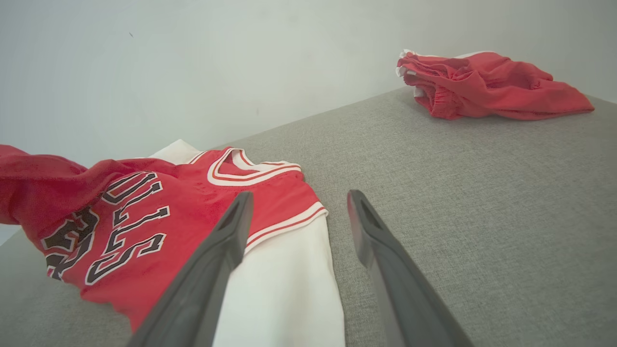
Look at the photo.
Operator: Depth reading at the garment at pixel (193, 202), in inches?
Robot: 9.7
Operator: For this photo, is the spot at (539, 110) or the spot at (150, 288) closer to the camera?
Robot: spot at (150, 288)
Operator: I'd like to know which is nearer the camera: the spot at (356, 214) or the spot at (260, 184).
Robot: spot at (356, 214)
Operator: Roughly how far is the garment at pixel (193, 202) from the spot at (260, 184) in the actual scene, in inches?
Robot: 2.9
Operator: From the camera, how far is the spot at (260, 204), in inches?
Robot: 9.0
